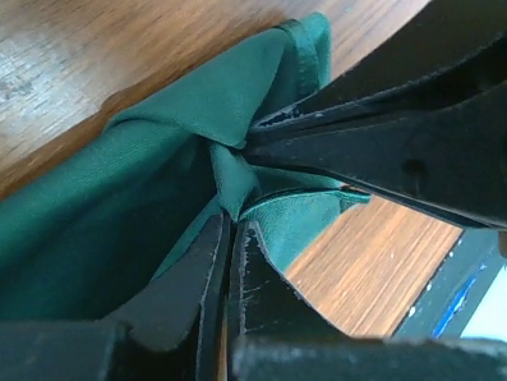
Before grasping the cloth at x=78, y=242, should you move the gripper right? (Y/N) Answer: N
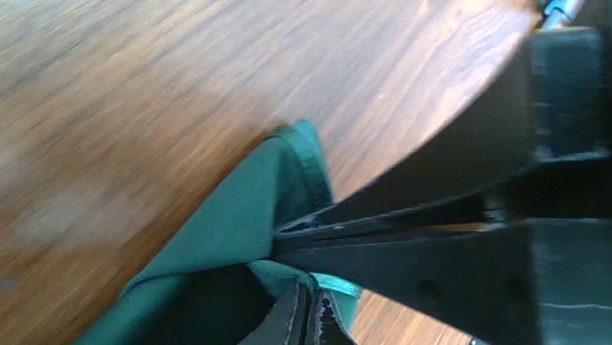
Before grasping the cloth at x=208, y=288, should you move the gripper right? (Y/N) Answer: N
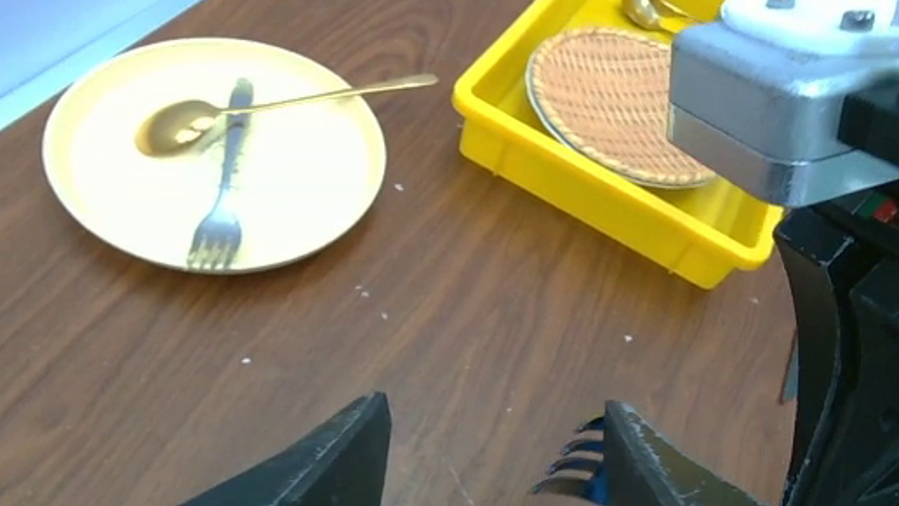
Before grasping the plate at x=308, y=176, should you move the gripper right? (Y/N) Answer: N
